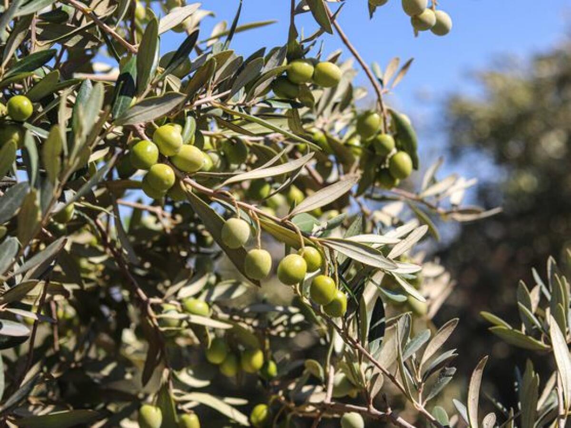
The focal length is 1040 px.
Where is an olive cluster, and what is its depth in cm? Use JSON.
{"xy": [288, 268], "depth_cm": 58.5}
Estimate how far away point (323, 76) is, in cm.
67.7
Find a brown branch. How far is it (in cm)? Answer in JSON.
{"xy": [361, 63], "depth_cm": 70.9}
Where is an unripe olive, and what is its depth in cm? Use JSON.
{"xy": [188, 159], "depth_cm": 60.2}
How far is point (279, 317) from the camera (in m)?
0.82
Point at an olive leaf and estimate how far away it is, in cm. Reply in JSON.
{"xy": [325, 195], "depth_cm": 63.1}
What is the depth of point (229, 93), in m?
0.64
